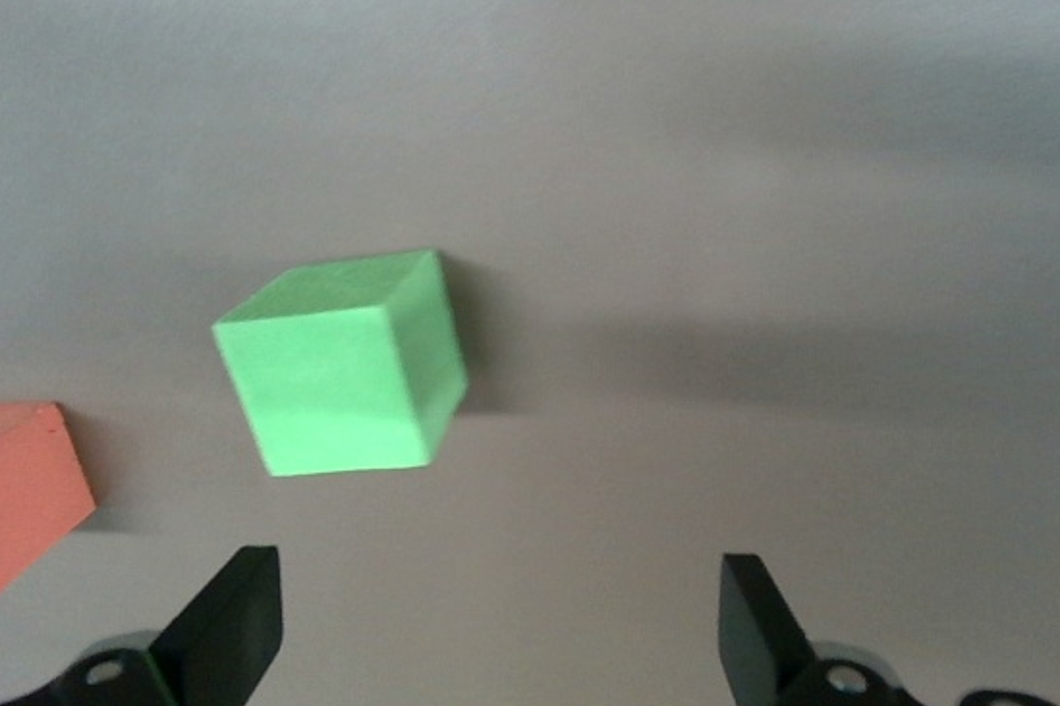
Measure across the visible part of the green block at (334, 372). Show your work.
Real span ≈ 8.1 cm
Edge pixels: (237, 394), (456, 345)
Span in pixels = √((456 − 237)² + (394 − 345)²) = 224 px
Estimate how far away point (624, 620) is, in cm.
34.4
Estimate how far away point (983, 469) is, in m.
0.296
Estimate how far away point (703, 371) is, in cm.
29.4
